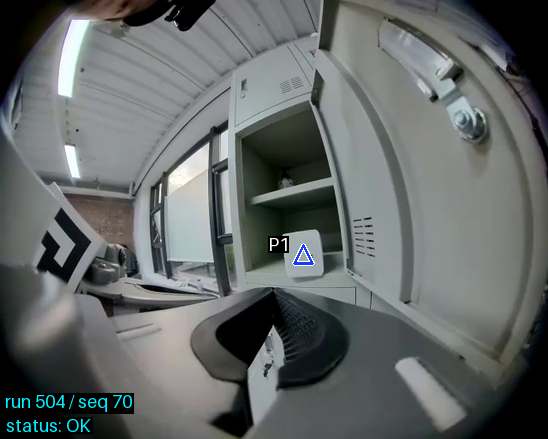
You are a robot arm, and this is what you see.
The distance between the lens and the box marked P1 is 24.5 cm.
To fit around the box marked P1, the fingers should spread 7.6 cm.
